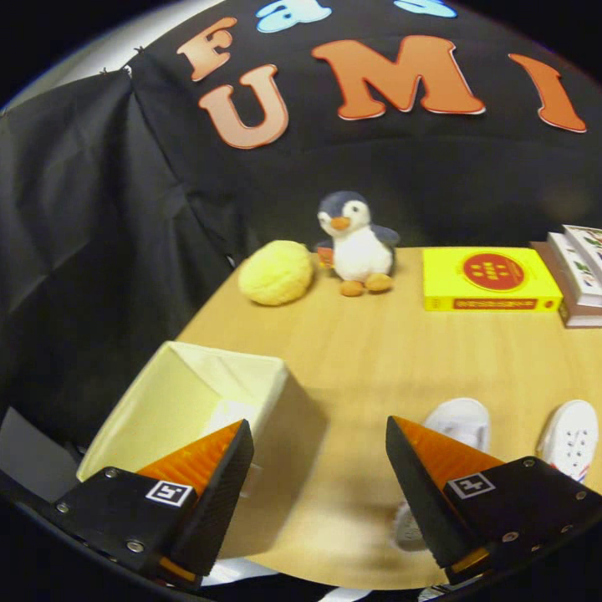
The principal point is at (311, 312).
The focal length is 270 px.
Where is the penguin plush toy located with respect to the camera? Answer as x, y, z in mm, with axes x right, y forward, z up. (92, 499, 154)
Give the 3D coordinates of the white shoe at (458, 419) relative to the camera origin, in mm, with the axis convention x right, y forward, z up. (171, 267, -145)
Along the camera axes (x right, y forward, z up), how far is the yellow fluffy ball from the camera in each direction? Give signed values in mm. (-73, 536, 94)
